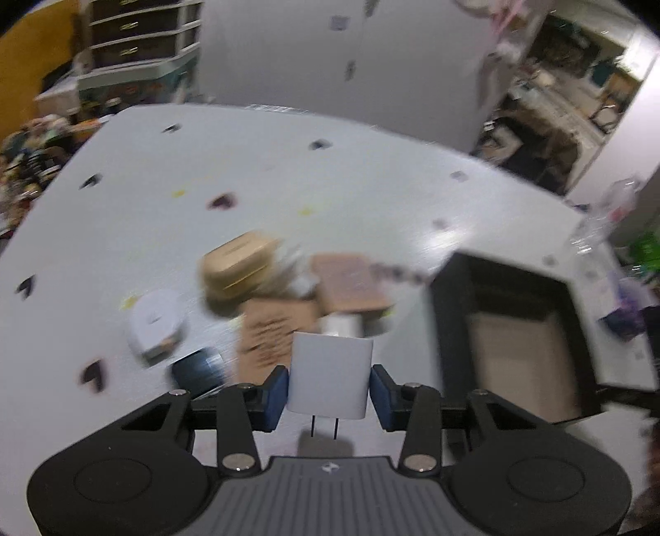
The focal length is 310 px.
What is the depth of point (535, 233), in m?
0.473
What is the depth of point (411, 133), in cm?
107.4
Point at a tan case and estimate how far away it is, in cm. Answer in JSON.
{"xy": [237, 264], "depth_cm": 25.4}
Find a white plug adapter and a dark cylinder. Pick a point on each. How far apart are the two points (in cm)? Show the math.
White plug adapter: pixel (330, 373), depth ≈ 14.0 cm
Dark cylinder: pixel (198, 367), depth ≈ 22.9 cm
Difference in the image plane ≈ 10.8 cm
Depth difference = 22.9 - 14.0 = 8.9 cm
Total distance = √(difference in the image plane² + depth difference²) = √(10.8² + 8.9²) = 14.0 cm
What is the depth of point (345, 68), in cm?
85.9
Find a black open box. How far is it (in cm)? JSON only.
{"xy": [512, 322], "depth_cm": 34.1}
